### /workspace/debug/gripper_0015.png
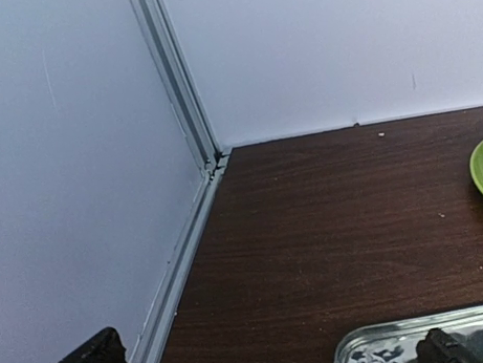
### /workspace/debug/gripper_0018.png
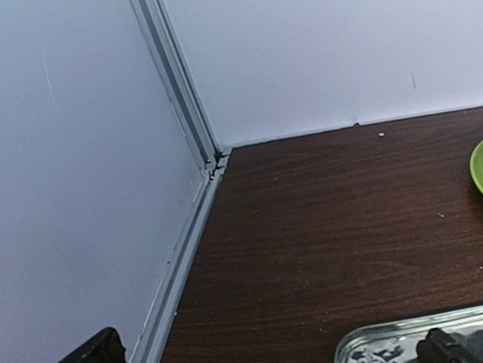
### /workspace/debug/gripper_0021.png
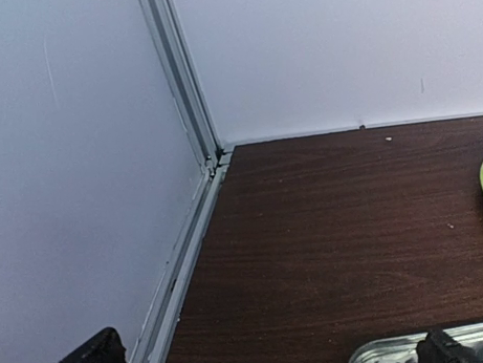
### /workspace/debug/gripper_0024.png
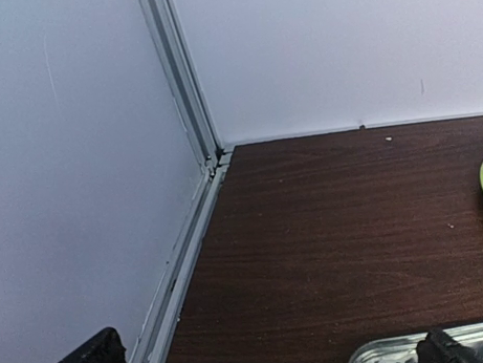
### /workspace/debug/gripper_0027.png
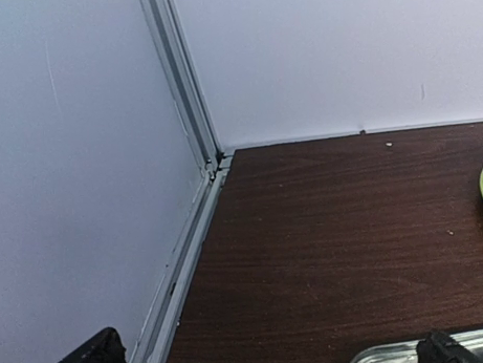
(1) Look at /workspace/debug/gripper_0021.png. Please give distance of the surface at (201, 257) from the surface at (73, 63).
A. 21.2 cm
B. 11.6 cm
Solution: A
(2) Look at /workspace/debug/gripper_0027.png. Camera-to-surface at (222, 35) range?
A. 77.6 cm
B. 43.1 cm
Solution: B
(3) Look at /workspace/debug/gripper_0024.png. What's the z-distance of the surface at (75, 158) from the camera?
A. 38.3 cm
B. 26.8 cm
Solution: B
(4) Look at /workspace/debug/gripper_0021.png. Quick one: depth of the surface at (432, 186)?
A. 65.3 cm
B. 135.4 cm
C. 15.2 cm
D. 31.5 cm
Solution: D
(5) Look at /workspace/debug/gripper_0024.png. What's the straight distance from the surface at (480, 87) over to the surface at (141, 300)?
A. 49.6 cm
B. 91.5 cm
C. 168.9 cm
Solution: A
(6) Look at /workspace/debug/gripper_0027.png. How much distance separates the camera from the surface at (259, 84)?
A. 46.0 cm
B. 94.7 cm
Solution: A
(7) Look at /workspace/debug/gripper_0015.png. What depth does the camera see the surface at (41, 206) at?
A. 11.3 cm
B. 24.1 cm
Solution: B
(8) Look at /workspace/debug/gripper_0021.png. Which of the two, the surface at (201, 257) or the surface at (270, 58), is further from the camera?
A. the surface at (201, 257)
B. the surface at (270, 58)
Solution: B
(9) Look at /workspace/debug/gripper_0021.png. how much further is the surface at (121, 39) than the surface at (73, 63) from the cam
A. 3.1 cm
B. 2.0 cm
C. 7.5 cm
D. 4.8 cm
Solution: C
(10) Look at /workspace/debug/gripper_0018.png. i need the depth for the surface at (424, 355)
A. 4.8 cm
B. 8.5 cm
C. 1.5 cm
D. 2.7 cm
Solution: B
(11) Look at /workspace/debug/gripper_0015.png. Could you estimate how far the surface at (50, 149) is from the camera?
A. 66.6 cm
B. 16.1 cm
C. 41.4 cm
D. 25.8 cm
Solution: D
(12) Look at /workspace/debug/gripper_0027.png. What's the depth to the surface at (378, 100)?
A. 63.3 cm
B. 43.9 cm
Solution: B
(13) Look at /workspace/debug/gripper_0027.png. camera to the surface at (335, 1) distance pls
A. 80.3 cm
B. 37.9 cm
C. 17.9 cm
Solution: B
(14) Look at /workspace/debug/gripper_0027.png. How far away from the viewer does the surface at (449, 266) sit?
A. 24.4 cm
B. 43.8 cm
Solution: A
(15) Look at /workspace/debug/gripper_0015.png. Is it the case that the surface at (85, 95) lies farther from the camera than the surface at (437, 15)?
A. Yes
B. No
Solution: B
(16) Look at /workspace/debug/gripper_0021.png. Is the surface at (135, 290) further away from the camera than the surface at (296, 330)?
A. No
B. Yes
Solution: B
